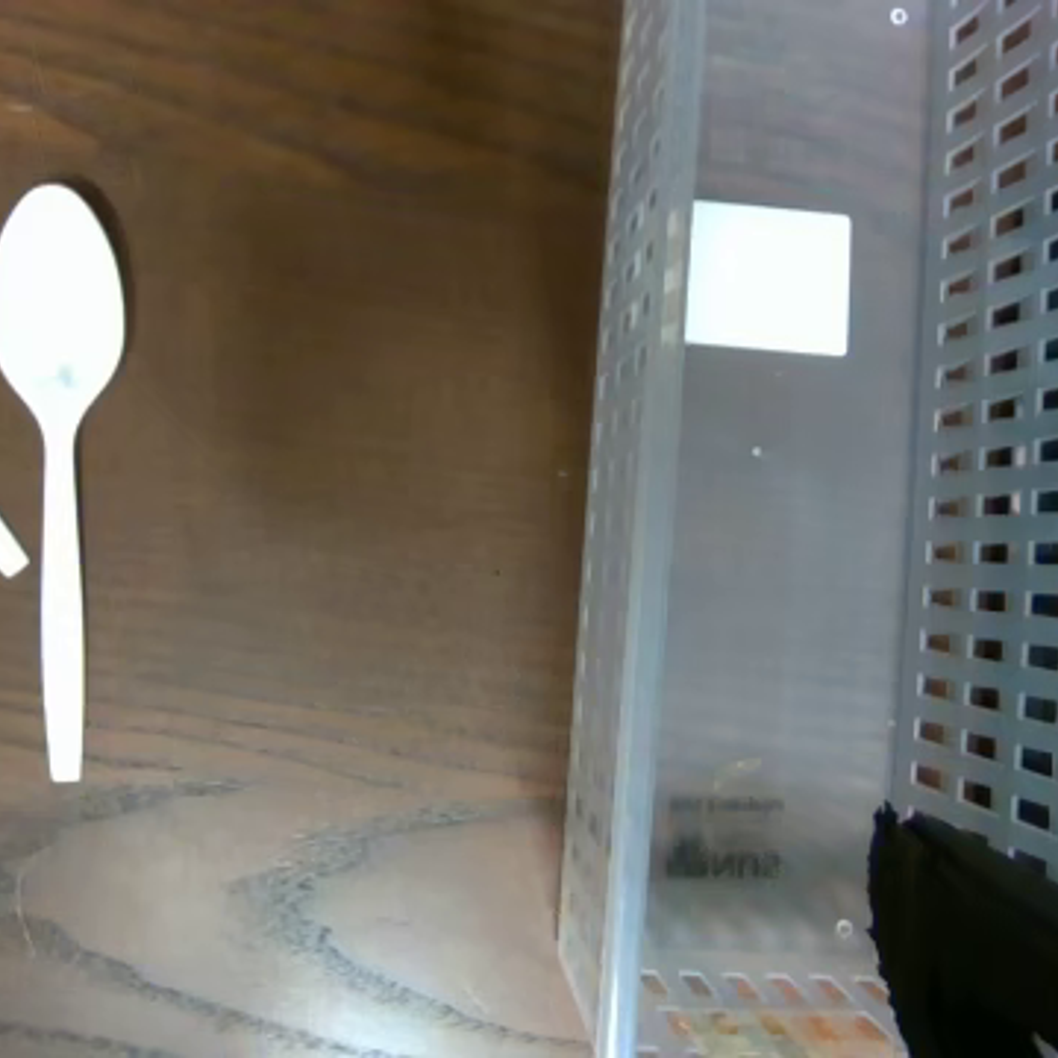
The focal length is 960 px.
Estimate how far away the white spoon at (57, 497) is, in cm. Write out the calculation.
True size ≈ 17.3 cm
Edge pixels: (57, 186), (57, 780)
Size in pixels = 780 - 186 = 594 px
Depth = focal length · true size / size in pixels = 960 · 17.3 / 594 = 28.0 cm
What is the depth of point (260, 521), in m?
0.285
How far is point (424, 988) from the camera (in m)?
0.287
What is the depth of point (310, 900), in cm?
28.4
